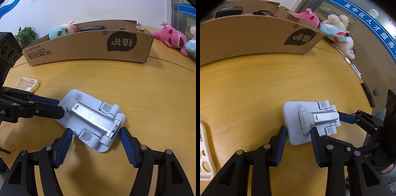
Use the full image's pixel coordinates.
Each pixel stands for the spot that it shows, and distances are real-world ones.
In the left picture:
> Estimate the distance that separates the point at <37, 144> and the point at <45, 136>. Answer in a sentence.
The distance is about 0.02 metres.
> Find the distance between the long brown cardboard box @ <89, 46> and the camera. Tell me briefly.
Around 0.20 metres.
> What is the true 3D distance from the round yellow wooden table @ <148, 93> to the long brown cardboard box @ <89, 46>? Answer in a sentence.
That's roughly 0.17 metres.
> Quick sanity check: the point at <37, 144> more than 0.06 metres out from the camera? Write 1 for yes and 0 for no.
1
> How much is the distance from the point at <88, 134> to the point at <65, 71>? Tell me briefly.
Around 0.18 metres, point to point.
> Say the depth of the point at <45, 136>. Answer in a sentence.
I'd estimate 0.13 metres.
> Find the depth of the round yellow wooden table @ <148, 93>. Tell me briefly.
Somewhere near 0.15 metres.
